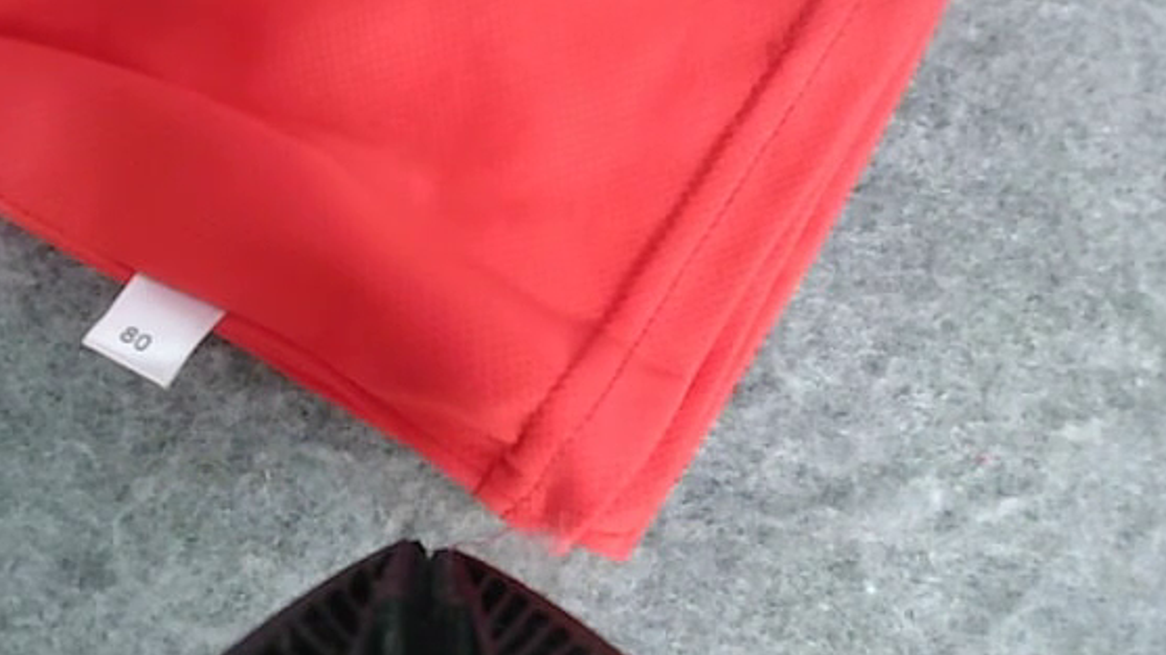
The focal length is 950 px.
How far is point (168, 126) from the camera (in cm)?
16.5
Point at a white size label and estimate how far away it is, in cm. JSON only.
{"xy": [151, 325], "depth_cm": 16.4}
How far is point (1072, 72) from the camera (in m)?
0.177
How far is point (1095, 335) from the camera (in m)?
0.175
